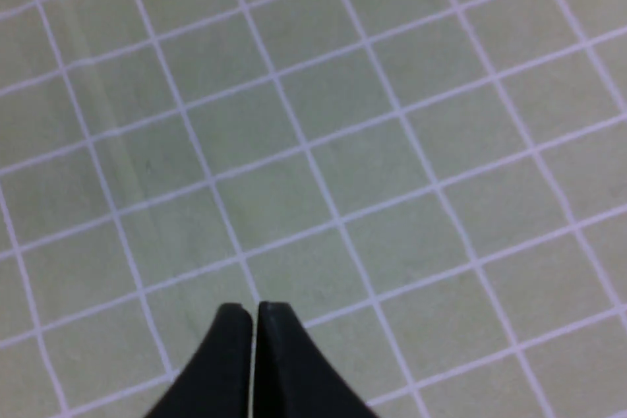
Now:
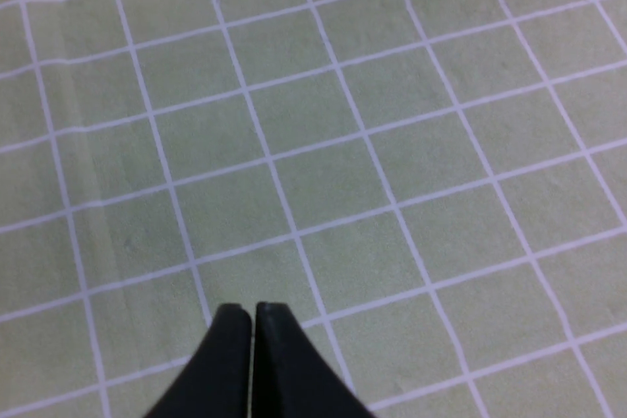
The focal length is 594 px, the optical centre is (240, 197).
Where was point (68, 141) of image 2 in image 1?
[79, 74]
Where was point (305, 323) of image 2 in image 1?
[315, 224]
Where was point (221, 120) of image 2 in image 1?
[223, 41]
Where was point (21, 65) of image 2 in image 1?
[23, 2]
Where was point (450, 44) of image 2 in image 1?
out of view
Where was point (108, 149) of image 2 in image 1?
[118, 78]
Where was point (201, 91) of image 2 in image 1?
[200, 13]
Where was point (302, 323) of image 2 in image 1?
[313, 224]
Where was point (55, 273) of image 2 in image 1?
[85, 198]
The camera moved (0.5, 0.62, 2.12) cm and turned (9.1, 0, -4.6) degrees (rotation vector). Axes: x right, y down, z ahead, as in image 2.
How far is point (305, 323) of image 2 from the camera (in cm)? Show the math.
Match in image 1: (315, 224)
Lens distortion: small
With the camera's turn undone = (315, 224) rotated by (-9.1, 0, 4.6) degrees = (310, 326)
Disparity in x = 310 - 305 = 5 px, too small to triangulate
Estimated depth ≈ 25.0 cm
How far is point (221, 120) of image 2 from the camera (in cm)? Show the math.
Match in image 1: (223, 41)
Lens distortion: small
With the camera's turn undone = (223, 41) rotated by (-9.1, 0, 4.6) degrees = (232, 138)
Disparity in y = 138 - 120 = 18 px
Pixels from centre = 138 - 197 = -59 px
Depth = (focal length * move down - pixels from centre * move ahead) / disparity = (594 * 0.62 - (-59) * 2.12) / 18 = (368.28 - (-125.08)) / 18 = 493.36 / 18 = 27.4 cm
